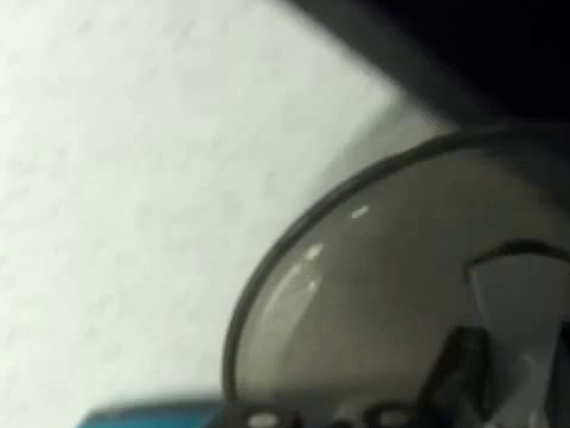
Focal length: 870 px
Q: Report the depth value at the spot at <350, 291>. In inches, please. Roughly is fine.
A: Estimated at 7 inches.
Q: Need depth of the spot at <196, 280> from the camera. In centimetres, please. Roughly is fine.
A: 21 centimetres from the camera.
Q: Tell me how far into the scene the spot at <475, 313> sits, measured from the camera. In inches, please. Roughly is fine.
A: 7 inches.
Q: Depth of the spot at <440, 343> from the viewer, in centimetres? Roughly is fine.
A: Its depth is about 17 centimetres.
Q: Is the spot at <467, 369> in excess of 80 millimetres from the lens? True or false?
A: True.
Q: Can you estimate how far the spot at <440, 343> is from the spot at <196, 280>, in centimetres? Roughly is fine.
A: About 7 centimetres apart.
